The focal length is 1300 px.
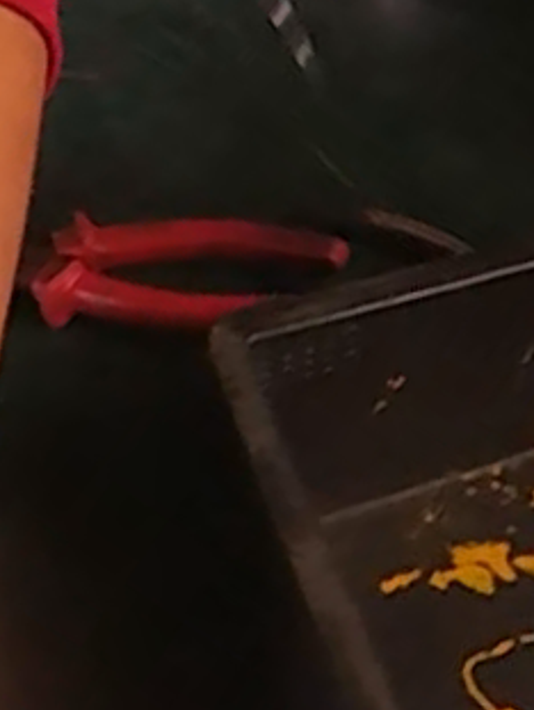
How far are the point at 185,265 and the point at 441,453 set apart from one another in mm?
143

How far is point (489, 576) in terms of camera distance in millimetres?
489

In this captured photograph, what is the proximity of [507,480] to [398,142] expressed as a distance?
0.665 feet

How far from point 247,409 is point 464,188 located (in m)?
0.262

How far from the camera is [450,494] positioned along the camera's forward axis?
0.510 meters

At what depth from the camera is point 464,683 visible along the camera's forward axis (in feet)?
1.533

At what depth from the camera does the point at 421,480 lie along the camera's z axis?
0.513 m

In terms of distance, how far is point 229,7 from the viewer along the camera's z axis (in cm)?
67.4

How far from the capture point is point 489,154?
636 millimetres

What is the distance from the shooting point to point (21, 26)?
0.271 meters

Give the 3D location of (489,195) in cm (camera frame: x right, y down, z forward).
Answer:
(10.5, -7.5, 60.6)

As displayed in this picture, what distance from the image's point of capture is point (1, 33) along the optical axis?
0.268m

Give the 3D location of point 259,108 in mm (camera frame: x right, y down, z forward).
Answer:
(-4, -123, 643)

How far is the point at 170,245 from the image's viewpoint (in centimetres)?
57.3

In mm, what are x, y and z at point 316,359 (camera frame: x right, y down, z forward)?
(16, 1, 432)
